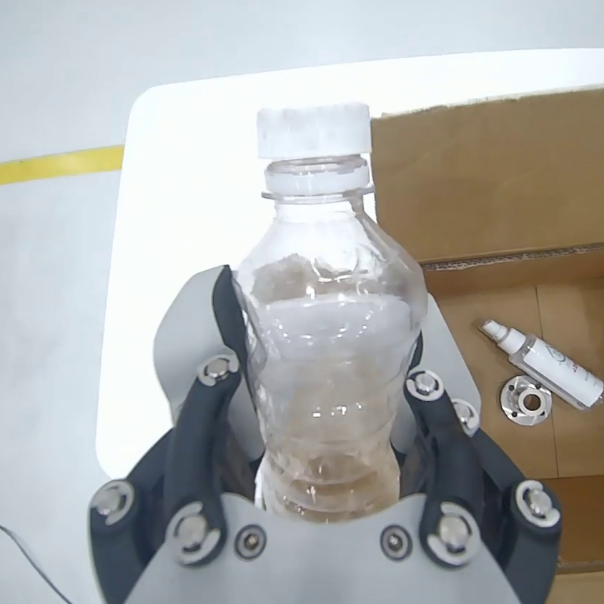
> How far is the round metal flange located at (525, 403) from me, looking through this camera in cm?
37.9 centimeters
> Do you know how wide the round metal flange located at (525, 403) is in cm?
5.7 centimeters
> Give me the depth of the small white spray bottle located at (547, 362). In cm, please.
35.7 centimeters
